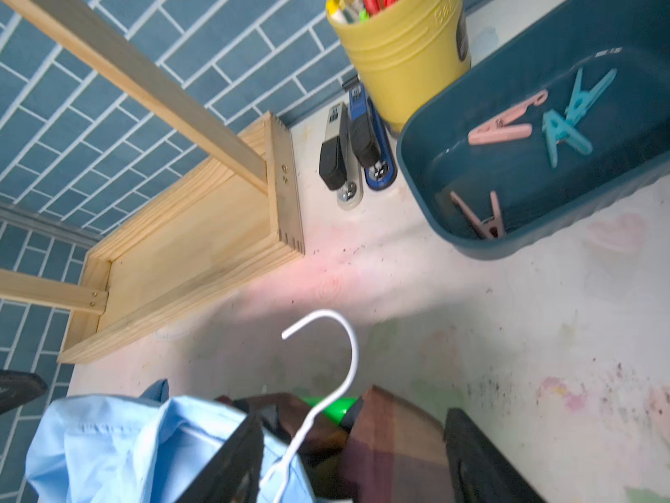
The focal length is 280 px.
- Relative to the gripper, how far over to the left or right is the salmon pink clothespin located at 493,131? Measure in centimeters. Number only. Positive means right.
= +15.2
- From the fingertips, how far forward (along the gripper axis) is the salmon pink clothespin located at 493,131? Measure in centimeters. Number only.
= 26.6
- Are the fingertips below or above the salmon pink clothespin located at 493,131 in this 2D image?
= below
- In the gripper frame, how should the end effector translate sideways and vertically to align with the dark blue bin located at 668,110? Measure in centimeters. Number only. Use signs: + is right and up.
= +27.2, +8.8
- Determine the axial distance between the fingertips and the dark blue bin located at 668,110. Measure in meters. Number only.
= 0.209
